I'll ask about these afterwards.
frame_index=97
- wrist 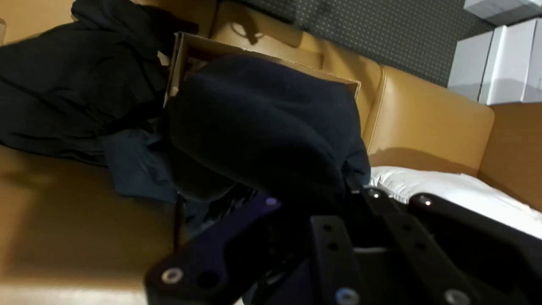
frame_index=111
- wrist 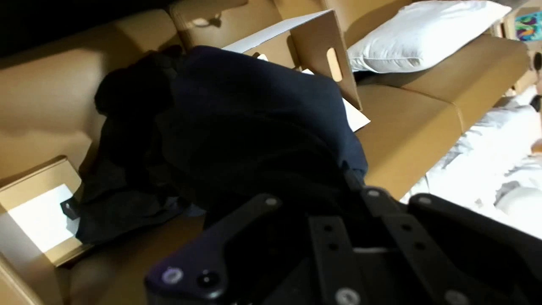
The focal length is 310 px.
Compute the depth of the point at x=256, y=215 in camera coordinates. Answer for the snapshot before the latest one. ~4.5 in
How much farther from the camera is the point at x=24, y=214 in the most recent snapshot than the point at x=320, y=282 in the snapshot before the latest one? 25.0 in
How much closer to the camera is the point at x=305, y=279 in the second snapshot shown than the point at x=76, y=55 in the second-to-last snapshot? 22.0 in
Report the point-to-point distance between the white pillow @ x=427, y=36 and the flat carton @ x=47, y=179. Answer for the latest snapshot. ~48.2 in
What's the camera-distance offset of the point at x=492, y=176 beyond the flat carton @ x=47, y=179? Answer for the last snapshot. ~26.3 in
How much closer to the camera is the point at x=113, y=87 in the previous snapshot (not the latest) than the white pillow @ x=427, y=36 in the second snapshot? 18.7 in
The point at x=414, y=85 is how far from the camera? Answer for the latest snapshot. ~43.3 in
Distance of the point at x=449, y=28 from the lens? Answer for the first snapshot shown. ~63.7 in
